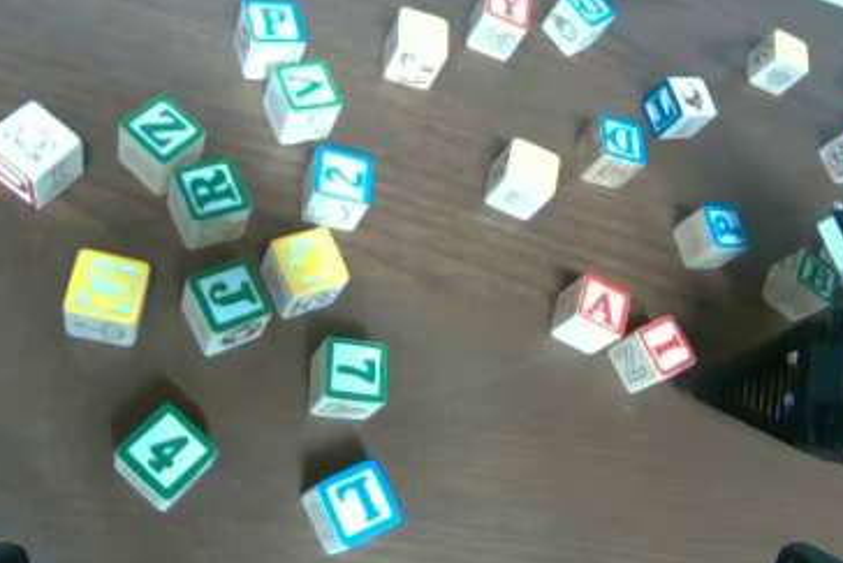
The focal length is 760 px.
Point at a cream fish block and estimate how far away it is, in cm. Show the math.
Position in the image: (524, 170)
Opposite edges: (508, 214), (538, 146)
Size in the image = √((538 - 508)² + (214 - 146)²) = 74 px
Actual size ≈ 4.2 cm
Distance = focal length × actual size / size in the image = 760 × 4.2 / 74 = 43.1 cm
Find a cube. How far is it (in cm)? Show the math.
Position in the image: (107, 276)
Opposite edges: (95, 339), (115, 255)
Size in the image = √((115 - 95)² + (339 - 255)²) = 86 px
Actual size ≈ 3.8 cm
Distance = focal length × actual size / size in the image = 760 × 3.8 / 86 = 33.6 cm
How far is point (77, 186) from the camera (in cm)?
36.3
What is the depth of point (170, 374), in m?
0.346
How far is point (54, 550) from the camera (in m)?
0.305
